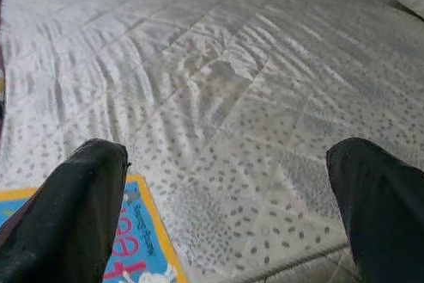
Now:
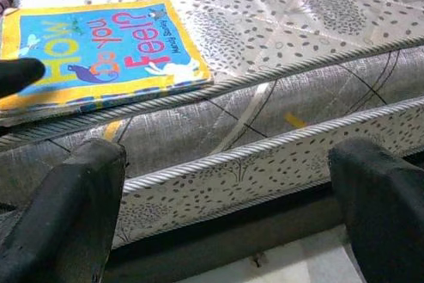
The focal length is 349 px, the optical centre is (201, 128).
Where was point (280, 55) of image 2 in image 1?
[267, 245]
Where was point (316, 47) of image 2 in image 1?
[301, 235]
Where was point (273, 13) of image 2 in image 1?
[257, 189]
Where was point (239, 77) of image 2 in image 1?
[228, 282]
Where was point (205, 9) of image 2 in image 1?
[190, 181]
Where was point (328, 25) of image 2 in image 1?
[311, 206]
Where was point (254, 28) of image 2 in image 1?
[240, 208]
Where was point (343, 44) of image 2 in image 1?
[327, 230]
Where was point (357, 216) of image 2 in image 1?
on the gripper
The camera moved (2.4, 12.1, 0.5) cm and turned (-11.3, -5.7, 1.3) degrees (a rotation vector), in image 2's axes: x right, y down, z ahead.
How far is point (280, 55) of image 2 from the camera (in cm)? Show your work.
Match in image 1: (267, 245)
Lens distortion: small
Corrected for the turn = (267, 245) rotated by (11.3, 5.7, -1.3) degrees = (302, 172)
Shift in y = 172 − 55 = 117 px
Pixels from centre = 172 − 128 = 44 px
Depth = (focal length × move down − pixels from centre × move ahead) / shift = (349 × 12.1 − 44 × 0.5) / 117 = (4222.9 − 22) / 117 = 4200.9 / 117 = 35.9 cm
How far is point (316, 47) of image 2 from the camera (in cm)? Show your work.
Match in image 1: (301, 235)
Lens distortion: small
Corrected for the turn = (301, 235) rotated by (11.3, 5.7, -1.3) degrees = (337, 163)
Shift in y = 163 − 47 = 116 px
Pixels from centre = 163 − 128 = 35 px
Depth = (focal length × move down − pixels from centre × move ahead) / shift = (349 × 12.1 − 35 × 0.5) / 116 = (4222.9 − 17.5) / 116 = 4205.4 / 116 = 36.3 cm
